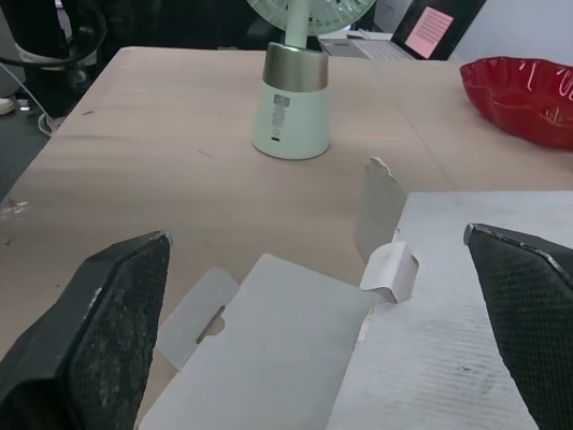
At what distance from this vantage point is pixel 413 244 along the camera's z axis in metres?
0.19

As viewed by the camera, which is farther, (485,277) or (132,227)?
(132,227)

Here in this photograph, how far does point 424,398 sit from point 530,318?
0.209 feet

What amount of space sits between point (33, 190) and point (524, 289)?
0.38 meters

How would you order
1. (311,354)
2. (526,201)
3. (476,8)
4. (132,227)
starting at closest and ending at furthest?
(526,201), (311,354), (132,227), (476,8)

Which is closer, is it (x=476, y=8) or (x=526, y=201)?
(x=526, y=201)

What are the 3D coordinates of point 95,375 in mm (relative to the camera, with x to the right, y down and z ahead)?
(-29, 24, 63)

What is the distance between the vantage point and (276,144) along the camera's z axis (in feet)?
1.38

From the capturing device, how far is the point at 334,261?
311 mm

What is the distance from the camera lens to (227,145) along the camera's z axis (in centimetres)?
43.6

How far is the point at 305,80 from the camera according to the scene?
1.293 ft

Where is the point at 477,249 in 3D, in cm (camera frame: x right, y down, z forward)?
(4.4, 0.8, 9.8)

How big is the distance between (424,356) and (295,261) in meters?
0.17

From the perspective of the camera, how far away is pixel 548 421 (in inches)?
2.84

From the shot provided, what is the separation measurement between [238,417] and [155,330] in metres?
0.15

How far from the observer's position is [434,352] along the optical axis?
0.467 feet

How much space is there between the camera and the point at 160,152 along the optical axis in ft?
1.36

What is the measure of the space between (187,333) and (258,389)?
0.180 ft

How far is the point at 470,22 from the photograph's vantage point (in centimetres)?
77.9

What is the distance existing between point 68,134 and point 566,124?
1.769 ft

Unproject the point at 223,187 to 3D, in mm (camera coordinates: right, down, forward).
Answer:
(-57, -25, 375)

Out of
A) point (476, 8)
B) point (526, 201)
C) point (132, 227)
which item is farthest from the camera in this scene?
point (476, 8)

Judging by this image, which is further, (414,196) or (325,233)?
(325,233)
